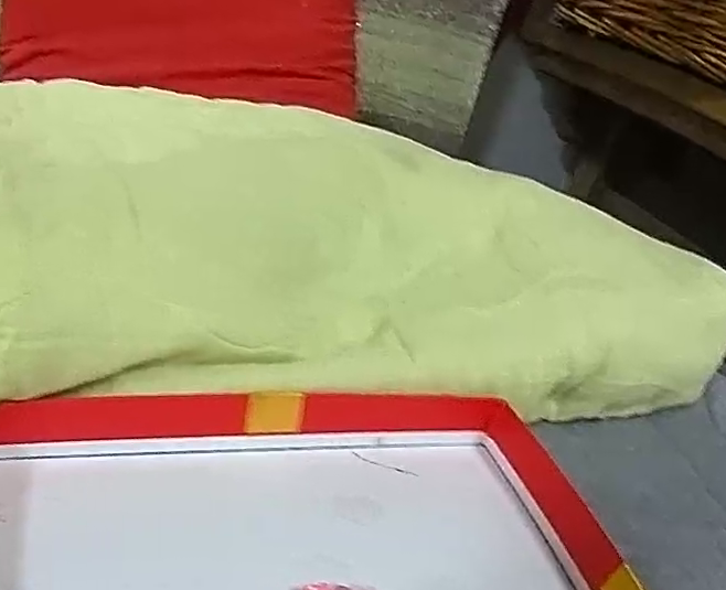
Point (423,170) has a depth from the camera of 430 millimeters.
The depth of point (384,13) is 822 millimeters.
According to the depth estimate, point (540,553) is 287 millimeters from the camera.
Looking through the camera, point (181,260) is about 283 millimeters away.
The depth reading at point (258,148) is 381 millimeters.
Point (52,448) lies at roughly 258 millimeters from the camera.
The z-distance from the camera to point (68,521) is 233 millimeters.
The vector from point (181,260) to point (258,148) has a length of 122 millimeters.
